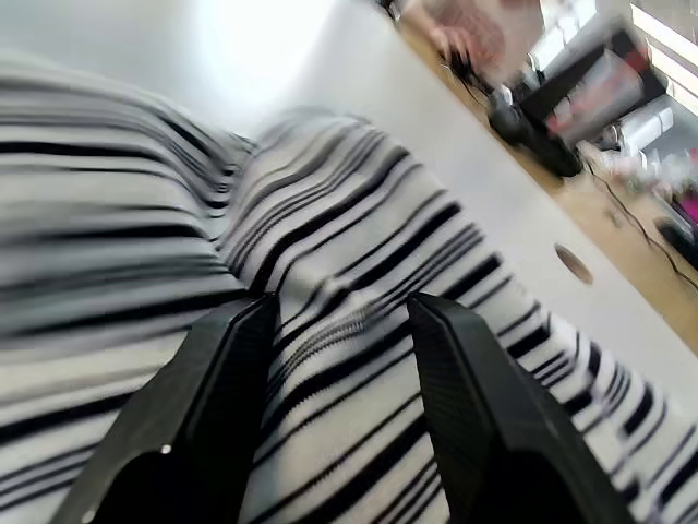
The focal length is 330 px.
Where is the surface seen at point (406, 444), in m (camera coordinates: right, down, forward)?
(0.016, 0.043, 0.088)

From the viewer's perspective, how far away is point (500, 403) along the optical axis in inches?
2.24

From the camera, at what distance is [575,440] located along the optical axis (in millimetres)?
54

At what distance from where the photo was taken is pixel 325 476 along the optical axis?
0.08m

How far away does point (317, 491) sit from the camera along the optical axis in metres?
0.08

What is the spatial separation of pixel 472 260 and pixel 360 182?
49 mm

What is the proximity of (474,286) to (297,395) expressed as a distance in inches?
2.82

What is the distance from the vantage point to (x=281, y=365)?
8.9 cm

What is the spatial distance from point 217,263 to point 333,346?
4.3cm

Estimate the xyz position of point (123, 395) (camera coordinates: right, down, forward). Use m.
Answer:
(-0.050, 0.025, 0.074)

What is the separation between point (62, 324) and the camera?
73 millimetres

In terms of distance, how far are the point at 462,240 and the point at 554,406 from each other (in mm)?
72

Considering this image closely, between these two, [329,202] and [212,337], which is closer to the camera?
[212,337]

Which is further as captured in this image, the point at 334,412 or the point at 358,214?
the point at 358,214

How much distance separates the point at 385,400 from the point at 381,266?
43 mm

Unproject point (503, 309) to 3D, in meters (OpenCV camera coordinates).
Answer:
(0.055, 0.009, 0.115)

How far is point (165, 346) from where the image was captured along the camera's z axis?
8.4cm

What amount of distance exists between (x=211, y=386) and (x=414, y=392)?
5.9cm

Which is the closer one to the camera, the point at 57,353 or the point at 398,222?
the point at 57,353

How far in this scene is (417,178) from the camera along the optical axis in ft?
0.40

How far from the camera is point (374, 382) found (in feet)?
0.31
